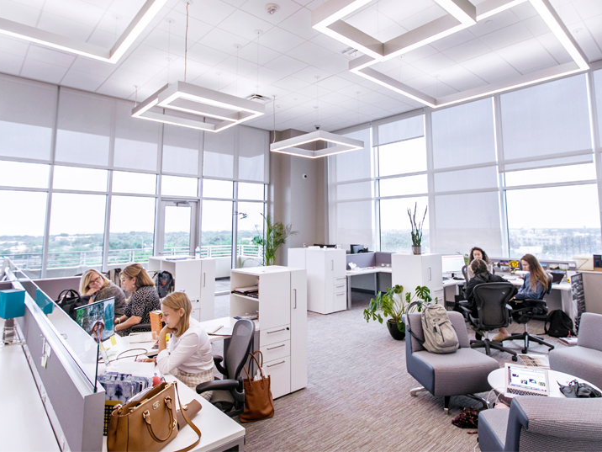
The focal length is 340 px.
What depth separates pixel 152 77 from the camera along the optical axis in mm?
5925

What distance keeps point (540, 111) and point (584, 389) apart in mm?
5374

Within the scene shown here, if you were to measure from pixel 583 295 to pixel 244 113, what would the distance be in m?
5.73

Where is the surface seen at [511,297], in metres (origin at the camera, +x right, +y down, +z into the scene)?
(2.45, 0.83, 3.79)

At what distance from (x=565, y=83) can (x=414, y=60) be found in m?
2.65

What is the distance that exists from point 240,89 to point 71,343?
227 inches

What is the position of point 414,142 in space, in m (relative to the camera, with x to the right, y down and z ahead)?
(2.57, -1.87, 7.50)

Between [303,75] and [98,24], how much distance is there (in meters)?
2.92

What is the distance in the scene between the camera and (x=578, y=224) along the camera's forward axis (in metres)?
5.28

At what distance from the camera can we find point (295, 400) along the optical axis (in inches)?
118

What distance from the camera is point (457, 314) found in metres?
3.15

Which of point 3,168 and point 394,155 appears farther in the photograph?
point 394,155

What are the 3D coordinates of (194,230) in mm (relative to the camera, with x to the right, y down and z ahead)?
(-2335, 95, 7743)

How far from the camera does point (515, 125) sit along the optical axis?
5974 mm

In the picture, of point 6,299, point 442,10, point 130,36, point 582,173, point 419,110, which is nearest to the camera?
point 6,299

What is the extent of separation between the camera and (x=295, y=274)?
321 centimetres

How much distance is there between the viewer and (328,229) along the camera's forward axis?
9141 mm

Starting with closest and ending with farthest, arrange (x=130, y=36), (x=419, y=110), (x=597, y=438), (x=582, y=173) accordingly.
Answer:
(x=597, y=438)
(x=130, y=36)
(x=582, y=173)
(x=419, y=110)

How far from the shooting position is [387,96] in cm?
665

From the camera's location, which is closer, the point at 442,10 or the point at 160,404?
the point at 160,404

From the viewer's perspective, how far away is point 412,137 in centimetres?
750

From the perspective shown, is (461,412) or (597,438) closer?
(597,438)

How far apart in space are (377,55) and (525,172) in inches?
167
